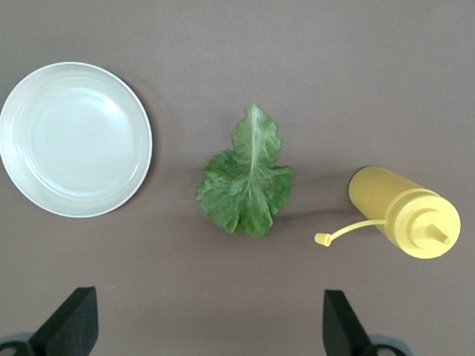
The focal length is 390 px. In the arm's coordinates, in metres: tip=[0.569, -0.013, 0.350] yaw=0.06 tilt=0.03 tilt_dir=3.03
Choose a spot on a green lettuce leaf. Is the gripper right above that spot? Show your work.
Green lettuce leaf: pixel (242, 191)
Where the gripper would land: (235, 176)
Error right in the image ≈ 0.009 m
Error up in the image ≈ -0.020 m
Image right, in the arm's axes = (cos(yaw), sin(yaw)) = (cos(0.06), sin(0.06)) = (0.998, 0.060)
Image up, in the arm's axes = (-sin(yaw), cos(yaw)) = (-0.060, 0.998)
Move = error right × image right + error up × image up = 0.009 × (0.998, 0.060) + (-0.020) × (-0.060, 0.998) = (0.010, -0.019) m
Target = tip + move = (0.569, -0.013) + (0.010, -0.019) = (0.579, -0.032) m
Distance to move = √(0.010² + (-0.019)²) = 0.021 m
Lined up (within 0.02 m)? 0.021 ≥ 0.02, so no
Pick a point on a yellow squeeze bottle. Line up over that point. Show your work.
Yellow squeeze bottle: pixel (417, 219)
Where the gripper would land: (235, 176)
Error right in the image ≈ 0.167 m
Error up in the image ≈ -0.017 m
Image right, in the arm's axes = (cos(yaw), sin(yaw)) = (cos(0.06), sin(0.06)) = (0.998, 0.060)
Image up, in the arm's axes = (-sin(yaw), cos(yaw)) = (-0.060, 0.998)
Move = error right × image right + error up × image up = 0.167 × (0.998, 0.060) + (-0.017) × (-0.060, 0.998) = (0.168, -0.007) m
Target = tip + move = (0.569, -0.013) + (0.168, -0.007) = (0.737, -0.020) m
Distance to move = √(0.168² + (-0.007)²) = 0.168 m
Already lined up (within 0.02 m)? 0.168 ≥ 0.02, so no
